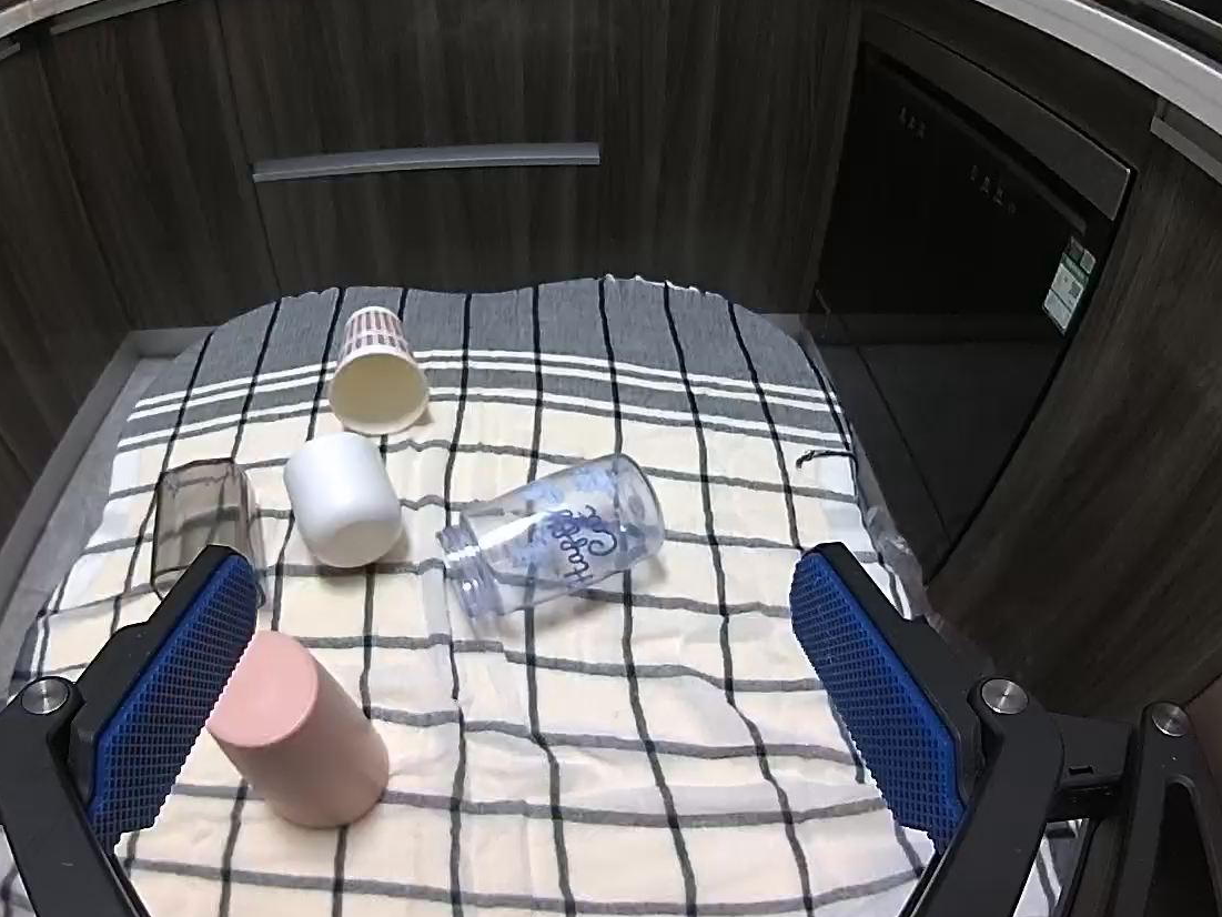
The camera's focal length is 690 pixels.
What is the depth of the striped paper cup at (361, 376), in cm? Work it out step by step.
True size ≈ 6.9 cm
Edges: (327, 392), (413, 354)
Size in the image = √((413 - 327)² + (392 - 354)²) = 94 px
Depth = focal length · true size / size in the image = 690 · 6.9 / 94 = 50.6 cm
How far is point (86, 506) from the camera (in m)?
1.04
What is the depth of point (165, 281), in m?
1.21
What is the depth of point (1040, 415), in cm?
53.3
